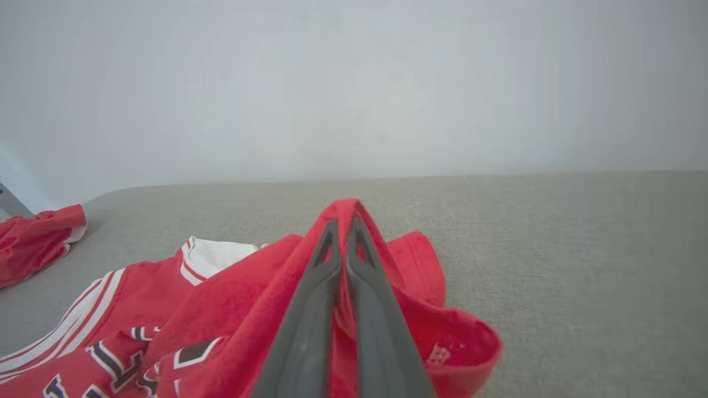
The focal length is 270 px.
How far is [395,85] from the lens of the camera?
430 millimetres

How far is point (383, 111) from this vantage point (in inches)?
18.06

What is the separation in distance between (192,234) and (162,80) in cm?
38.0

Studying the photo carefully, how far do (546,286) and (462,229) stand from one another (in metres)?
0.085

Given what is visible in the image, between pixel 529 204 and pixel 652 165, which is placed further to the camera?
pixel 652 165

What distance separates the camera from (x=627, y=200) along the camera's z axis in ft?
0.856

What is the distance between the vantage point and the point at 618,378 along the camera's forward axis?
0.146 meters

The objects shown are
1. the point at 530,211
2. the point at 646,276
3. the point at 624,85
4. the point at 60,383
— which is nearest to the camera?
the point at 60,383

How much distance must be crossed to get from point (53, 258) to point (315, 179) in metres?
0.415

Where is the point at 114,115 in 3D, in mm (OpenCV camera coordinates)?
(-542, -235, 586)

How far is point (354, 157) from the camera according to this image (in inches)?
20.53

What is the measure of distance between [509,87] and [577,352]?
0.377 meters

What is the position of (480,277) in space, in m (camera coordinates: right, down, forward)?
(0.100, 0.045, 0.214)

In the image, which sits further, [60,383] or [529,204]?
[529,204]

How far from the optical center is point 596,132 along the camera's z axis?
40.5 cm

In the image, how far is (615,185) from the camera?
286mm

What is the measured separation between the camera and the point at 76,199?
2.687ft

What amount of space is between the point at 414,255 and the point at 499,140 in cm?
32.9

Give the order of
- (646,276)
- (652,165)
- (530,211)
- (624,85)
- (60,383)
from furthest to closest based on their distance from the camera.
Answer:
(652,165) → (624,85) → (530,211) → (646,276) → (60,383)

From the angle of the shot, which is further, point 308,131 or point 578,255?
point 308,131

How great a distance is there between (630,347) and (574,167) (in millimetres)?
386

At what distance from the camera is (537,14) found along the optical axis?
1.114 ft

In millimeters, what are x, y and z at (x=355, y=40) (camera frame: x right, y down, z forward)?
(0, -272, 404)
